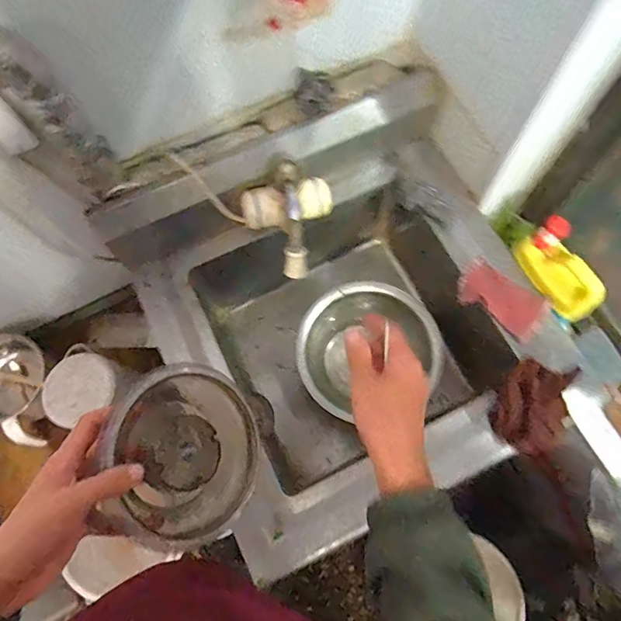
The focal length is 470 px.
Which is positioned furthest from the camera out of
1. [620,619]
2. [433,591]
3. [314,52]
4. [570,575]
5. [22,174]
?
[570,575]

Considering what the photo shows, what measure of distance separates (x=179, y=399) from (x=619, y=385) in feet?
2.51

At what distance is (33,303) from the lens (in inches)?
38.61

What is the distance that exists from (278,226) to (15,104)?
0.37 m

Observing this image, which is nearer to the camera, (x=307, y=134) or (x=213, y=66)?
(x=213, y=66)

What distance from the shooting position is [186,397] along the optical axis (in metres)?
0.49

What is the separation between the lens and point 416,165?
86.6cm

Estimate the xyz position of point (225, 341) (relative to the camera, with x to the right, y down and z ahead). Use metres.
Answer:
(-0.183, 0.068, 1.022)

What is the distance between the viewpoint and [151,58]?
64.0cm

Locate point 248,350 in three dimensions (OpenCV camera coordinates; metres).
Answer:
(-0.133, 0.086, 1.019)

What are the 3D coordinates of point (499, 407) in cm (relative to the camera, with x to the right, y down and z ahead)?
(28.6, 14.7, 71.5)

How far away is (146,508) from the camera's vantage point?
1.474 feet

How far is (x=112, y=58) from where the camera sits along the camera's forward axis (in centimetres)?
62.1

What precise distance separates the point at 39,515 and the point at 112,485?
0.06 metres

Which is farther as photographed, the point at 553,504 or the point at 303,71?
the point at 553,504

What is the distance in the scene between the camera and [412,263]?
1059 millimetres

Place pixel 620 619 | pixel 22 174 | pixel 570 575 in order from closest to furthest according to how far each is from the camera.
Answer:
pixel 22 174
pixel 620 619
pixel 570 575

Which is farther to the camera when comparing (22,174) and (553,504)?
(553,504)

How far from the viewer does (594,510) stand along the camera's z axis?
85.2 centimetres

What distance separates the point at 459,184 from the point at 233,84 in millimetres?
417

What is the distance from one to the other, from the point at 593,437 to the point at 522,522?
12.10 inches

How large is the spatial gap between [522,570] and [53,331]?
1.13 m

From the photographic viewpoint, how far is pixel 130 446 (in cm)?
45.3
